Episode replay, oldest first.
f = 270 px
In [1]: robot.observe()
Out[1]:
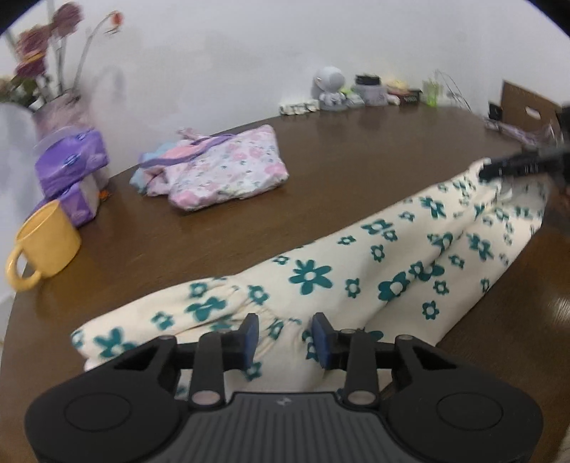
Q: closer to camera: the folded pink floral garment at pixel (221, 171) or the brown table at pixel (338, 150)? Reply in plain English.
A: The folded pink floral garment is closer to the camera.
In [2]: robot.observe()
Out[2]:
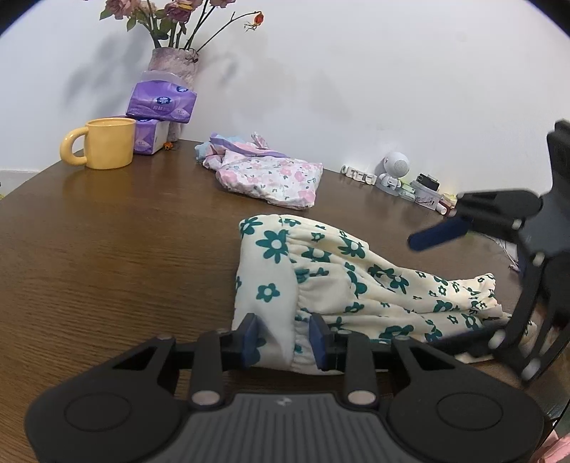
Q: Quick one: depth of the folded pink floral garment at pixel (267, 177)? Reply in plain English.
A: Looks like 38.3 centimetres.
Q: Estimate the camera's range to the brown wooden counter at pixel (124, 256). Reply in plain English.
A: Looks like 20.5 centimetres.
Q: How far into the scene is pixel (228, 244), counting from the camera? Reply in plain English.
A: About 26.9 centimetres from the camera.
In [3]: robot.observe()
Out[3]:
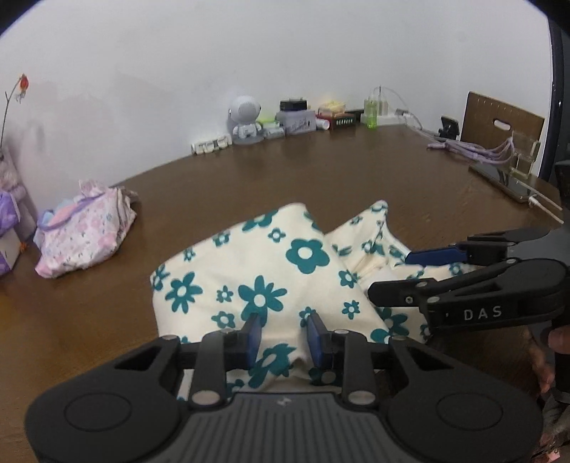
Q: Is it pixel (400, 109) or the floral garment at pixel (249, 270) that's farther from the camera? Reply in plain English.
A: Pixel (400, 109) is further.
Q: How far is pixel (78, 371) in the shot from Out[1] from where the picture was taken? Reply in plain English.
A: The camera is 16.9 centimetres from pixel (78, 371) in the shot from Out[1].
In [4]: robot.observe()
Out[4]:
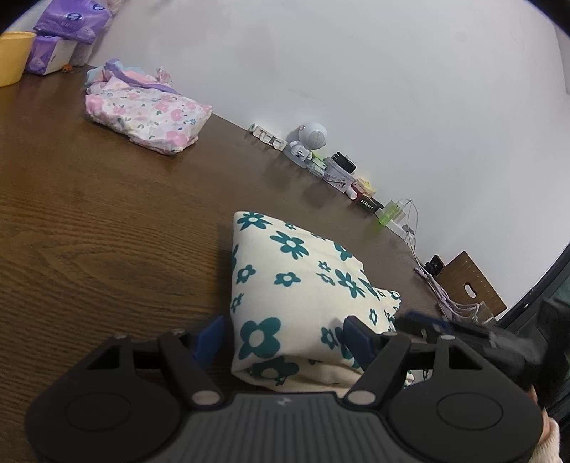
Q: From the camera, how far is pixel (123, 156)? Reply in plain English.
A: 22.5 centimetres, roughly.
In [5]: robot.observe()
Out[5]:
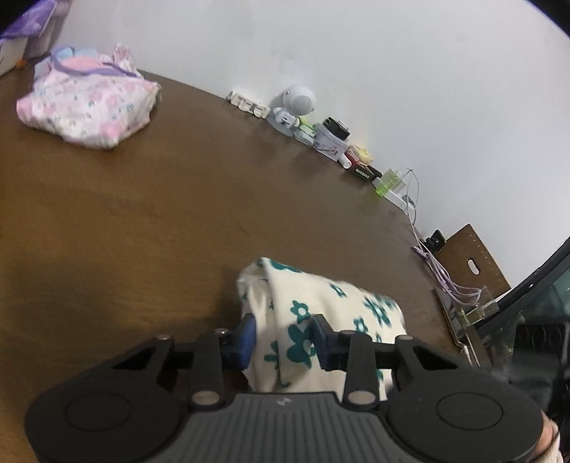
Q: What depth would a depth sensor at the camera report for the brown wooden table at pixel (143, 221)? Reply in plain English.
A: About 20.1 centimetres.
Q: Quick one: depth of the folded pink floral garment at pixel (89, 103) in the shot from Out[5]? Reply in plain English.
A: About 18.5 centimetres.
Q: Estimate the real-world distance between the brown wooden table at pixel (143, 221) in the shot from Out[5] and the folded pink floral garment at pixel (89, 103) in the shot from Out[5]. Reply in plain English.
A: Around 15.7 centimetres, point to point.
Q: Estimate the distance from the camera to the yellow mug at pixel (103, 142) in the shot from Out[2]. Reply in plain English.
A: Its depth is about 31.9 centimetres.
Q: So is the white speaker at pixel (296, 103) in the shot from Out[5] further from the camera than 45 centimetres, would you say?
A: Yep
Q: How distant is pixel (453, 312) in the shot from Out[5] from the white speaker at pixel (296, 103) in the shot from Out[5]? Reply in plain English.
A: The distance is about 64.2 centimetres.
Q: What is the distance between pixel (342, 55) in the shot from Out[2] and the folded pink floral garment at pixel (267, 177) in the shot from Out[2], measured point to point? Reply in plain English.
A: Around 52.1 centimetres, point to point.
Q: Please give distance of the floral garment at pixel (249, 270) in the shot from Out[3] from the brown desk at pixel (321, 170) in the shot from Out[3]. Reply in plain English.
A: It's about 33.1 centimetres.
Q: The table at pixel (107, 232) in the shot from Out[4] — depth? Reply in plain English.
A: 15.4 centimetres from the camera.
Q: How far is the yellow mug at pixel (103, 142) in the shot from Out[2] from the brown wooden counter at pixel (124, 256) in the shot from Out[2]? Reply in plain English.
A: They're about 26.1 centimetres apart.
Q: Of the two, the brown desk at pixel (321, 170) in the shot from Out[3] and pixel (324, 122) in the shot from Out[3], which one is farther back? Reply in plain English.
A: Pixel (324, 122) in the shot from Out[3] is farther.
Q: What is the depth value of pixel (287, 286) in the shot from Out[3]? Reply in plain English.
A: 17.0 centimetres from the camera.
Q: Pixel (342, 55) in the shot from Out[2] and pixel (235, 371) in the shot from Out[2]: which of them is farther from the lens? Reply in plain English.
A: I think pixel (342, 55) in the shot from Out[2].
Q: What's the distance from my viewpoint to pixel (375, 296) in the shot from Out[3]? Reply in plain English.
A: 17.9 centimetres or so.
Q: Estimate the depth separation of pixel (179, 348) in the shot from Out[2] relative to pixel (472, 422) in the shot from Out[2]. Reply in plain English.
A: About 4.9 centimetres further away.
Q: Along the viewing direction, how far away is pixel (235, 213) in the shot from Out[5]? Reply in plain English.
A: Estimated at 28.7 centimetres.
